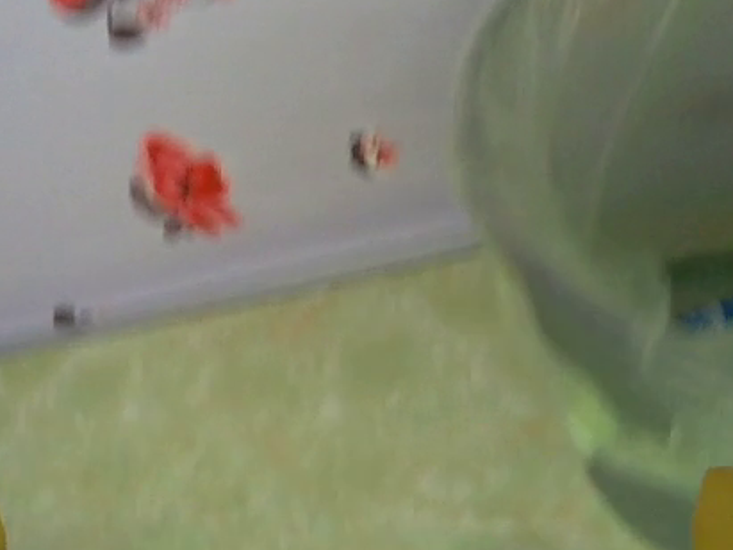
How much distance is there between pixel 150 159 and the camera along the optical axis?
53.2 centimetres

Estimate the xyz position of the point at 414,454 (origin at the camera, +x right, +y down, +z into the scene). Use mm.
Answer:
(33, 125, 495)

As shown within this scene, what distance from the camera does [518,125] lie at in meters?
0.277

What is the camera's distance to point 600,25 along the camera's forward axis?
32.4 centimetres

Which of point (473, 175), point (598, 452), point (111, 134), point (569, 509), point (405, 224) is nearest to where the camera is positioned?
point (473, 175)

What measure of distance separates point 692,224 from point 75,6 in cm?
42.2

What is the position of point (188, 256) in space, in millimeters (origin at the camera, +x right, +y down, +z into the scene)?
(-163, -17, 626)

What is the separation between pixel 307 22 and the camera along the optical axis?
0.443m

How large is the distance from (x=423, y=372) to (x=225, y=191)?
0.214 meters

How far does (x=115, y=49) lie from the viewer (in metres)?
0.452

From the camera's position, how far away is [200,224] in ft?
1.941

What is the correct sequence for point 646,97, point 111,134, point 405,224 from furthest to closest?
point 405,224 → point 111,134 → point 646,97

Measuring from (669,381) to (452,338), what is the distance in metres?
0.345

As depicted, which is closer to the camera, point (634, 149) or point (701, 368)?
point (701, 368)

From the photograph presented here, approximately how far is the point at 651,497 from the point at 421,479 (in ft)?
0.640

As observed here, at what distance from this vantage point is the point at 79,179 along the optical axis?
54.5 centimetres

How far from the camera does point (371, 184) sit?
0.565 meters

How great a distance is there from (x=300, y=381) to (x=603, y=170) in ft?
0.942

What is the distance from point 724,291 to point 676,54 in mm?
197

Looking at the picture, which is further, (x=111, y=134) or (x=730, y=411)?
(x=111, y=134)

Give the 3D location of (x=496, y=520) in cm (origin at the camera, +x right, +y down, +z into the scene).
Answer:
(8.2, 15.6, 45.4)

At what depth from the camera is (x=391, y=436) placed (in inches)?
19.97

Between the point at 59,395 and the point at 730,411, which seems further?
the point at 59,395
